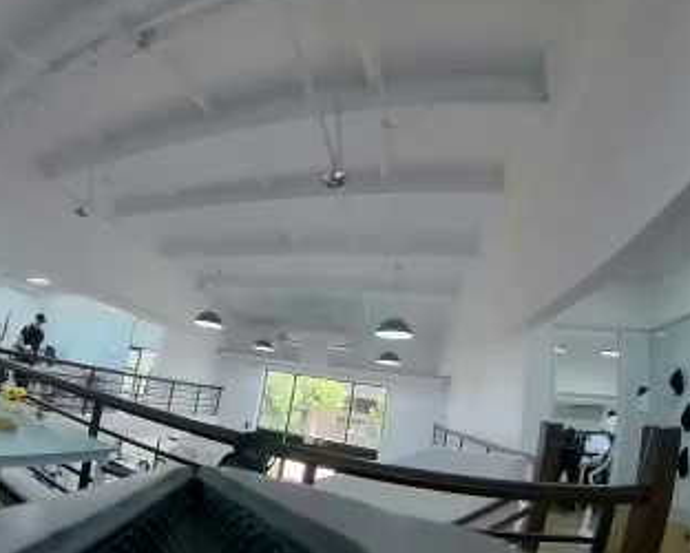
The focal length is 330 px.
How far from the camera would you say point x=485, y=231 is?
Around 4.758 metres.
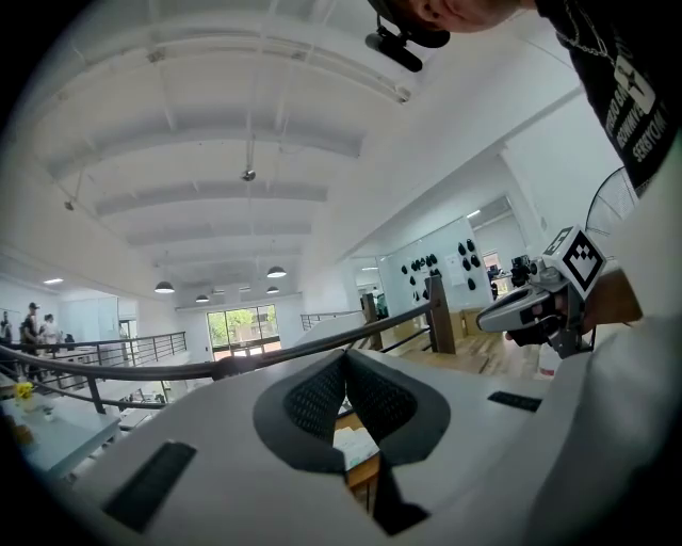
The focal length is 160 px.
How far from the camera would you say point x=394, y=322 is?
Around 1.218 metres.
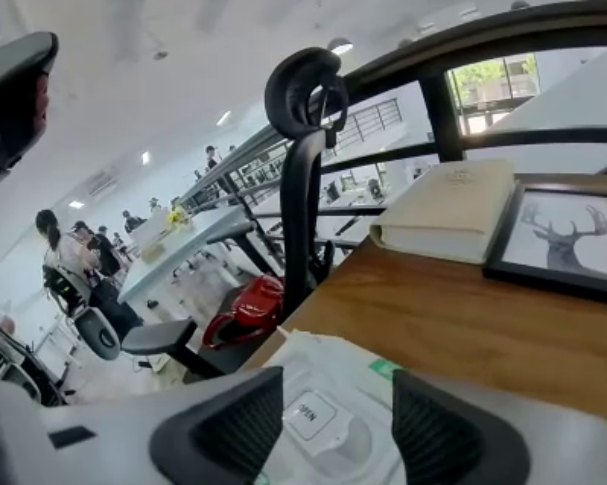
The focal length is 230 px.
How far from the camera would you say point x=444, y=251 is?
Around 0.232 metres.
